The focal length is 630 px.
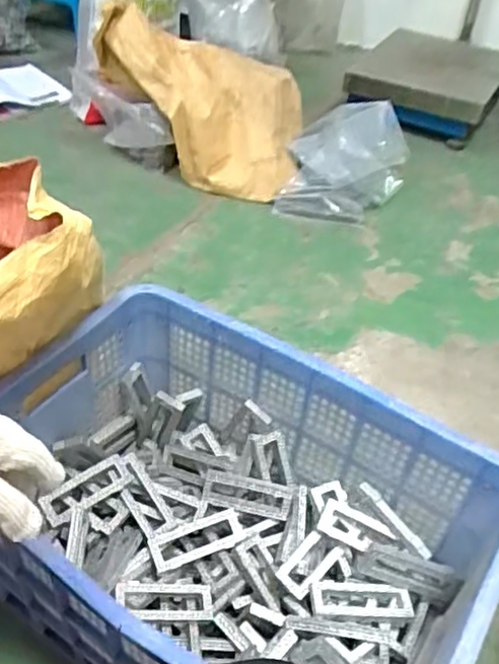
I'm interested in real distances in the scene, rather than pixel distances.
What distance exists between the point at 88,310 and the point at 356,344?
0.591 meters

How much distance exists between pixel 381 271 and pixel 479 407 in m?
0.396

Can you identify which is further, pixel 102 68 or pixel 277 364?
pixel 102 68

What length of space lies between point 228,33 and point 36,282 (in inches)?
70.70

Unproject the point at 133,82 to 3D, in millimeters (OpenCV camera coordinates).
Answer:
(-268, -567, 1491)

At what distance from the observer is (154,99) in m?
1.476

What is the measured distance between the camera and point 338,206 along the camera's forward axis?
1.539 metres

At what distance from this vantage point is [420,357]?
1.175 metres

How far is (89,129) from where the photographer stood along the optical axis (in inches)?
67.03

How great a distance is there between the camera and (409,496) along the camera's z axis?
28.88 inches

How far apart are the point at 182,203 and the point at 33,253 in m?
1.067

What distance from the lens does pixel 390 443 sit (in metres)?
0.711

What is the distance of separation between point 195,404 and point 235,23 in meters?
1.579

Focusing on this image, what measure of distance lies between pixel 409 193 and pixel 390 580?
1110 mm

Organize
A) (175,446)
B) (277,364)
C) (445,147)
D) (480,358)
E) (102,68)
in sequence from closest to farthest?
(277,364), (175,446), (480,358), (102,68), (445,147)

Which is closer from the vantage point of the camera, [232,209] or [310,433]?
[310,433]

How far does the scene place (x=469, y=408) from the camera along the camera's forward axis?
1.091 m

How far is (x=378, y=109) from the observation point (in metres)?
1.665

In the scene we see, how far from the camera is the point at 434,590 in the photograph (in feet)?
2.376

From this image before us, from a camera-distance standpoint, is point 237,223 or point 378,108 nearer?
point 237,223

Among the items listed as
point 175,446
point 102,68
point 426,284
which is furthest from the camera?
point 102,68

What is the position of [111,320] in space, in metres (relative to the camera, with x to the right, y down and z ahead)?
(-0.170, -0.013, 0.766)

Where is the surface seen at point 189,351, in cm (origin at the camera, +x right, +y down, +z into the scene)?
(-8.0, 2.6, 82.6)
